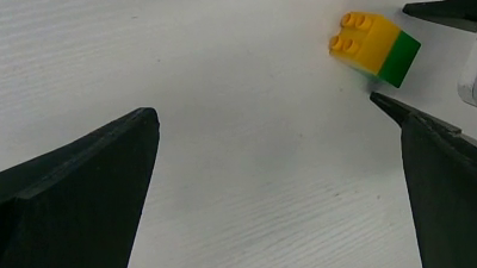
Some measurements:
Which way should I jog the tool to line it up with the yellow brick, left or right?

right

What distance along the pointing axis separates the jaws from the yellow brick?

around 102mm

